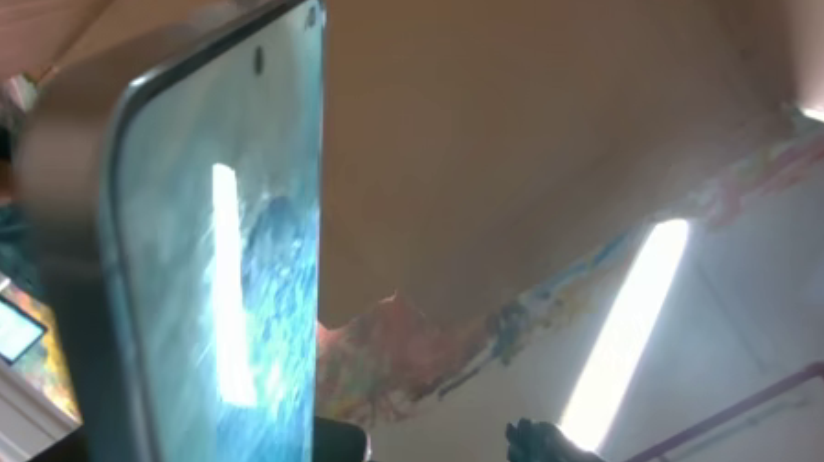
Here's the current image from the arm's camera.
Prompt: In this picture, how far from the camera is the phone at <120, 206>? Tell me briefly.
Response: 5.0 centimetres, roughly.

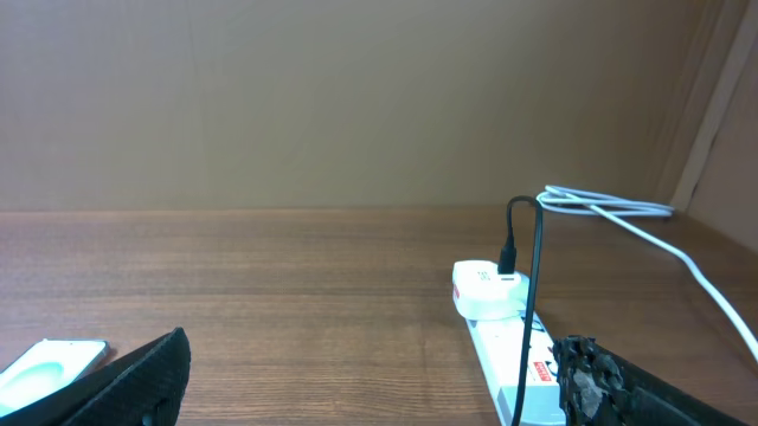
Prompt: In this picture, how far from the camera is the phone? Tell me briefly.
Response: 32.8 centimetres, roughly.

